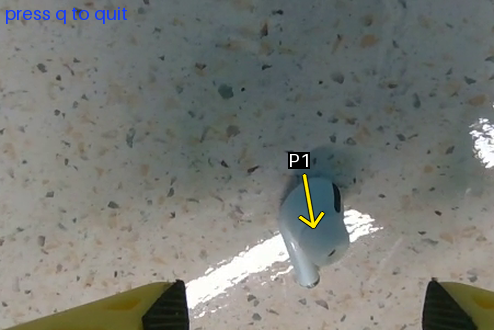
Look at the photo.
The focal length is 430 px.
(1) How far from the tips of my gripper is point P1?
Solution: Distance is 2.0 cm.
